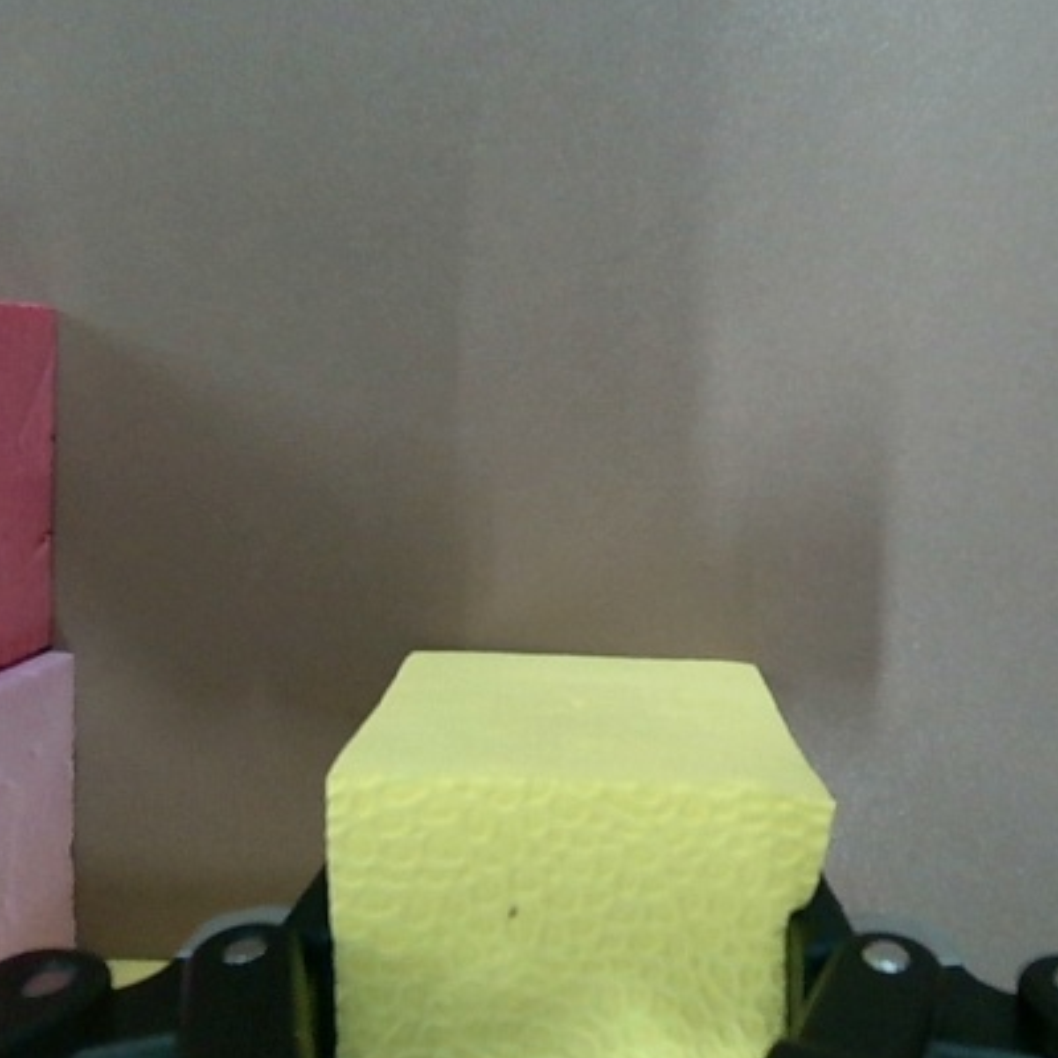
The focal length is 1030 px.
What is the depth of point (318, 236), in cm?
17.1
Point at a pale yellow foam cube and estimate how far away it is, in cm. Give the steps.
Position in the image: (577, 842)
Endpoints: (331, 892), (810, 892)
Size in the image = 810 - 331 = 479 px
Actual size ≈ 5.7 cm
Depth = focal length · actual size / size in the image = 1030 · 5.7 / 479 = 12.3 cm
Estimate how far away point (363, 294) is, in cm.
17.2
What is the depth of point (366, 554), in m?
0.178
